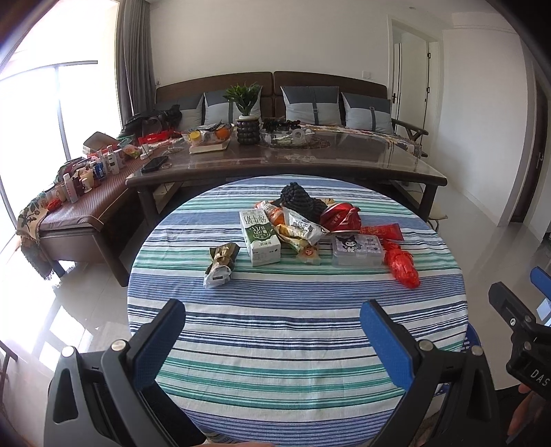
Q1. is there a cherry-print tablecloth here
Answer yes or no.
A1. No

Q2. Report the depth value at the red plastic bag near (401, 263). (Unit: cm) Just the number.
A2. 29.3

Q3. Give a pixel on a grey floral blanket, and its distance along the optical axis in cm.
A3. Not in the image

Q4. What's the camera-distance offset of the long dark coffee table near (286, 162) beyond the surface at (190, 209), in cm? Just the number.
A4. 17.0

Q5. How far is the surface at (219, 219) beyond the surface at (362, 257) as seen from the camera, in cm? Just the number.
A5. 13.7

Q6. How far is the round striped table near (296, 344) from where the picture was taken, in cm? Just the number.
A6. 23.3

